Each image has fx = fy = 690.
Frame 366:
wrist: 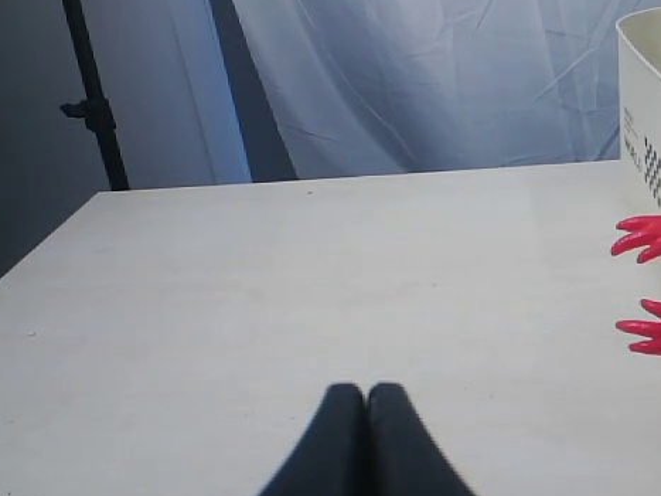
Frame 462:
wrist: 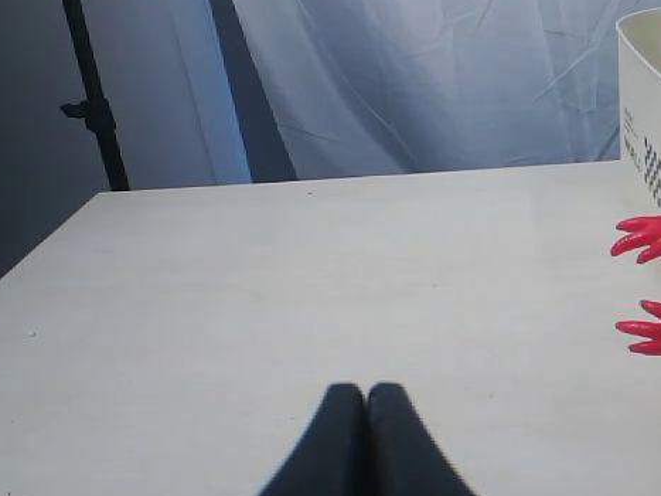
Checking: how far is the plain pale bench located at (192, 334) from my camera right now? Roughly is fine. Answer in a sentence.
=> Along the camera's viewing axis, the plain pale bench located at (192, 334) is 0.49 m out.
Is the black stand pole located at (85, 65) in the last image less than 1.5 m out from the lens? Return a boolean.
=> True
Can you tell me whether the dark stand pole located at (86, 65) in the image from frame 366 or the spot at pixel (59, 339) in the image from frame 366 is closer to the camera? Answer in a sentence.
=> Of the spot at pixel (59, 339) in the image from frame 366 and the dark stand pole located at (86, 65) in the image from frame 366, the one nearer the lens is the spot at pixel (59, 339) in the image from frame 366.
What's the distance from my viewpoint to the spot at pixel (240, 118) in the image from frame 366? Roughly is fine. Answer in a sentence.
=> Looking through the camera, the spot at pixel (240, 118) in the image from frame 366 is about 0.88 m away.
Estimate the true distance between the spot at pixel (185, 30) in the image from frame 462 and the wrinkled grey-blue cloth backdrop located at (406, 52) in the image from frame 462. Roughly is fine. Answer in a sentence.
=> In the real scene, the spot at pixel (185, 30) in the image from frame 462 and the wrinkled grey-blue cloth backdrop located at (406, 52) in the image from frame 462 are separated by 0.27 m, point to point.
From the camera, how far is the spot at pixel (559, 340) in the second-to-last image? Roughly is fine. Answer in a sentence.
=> The spot at pixel (559, 340) in the second-to-last image appears at a camera distance of 0.42 m.
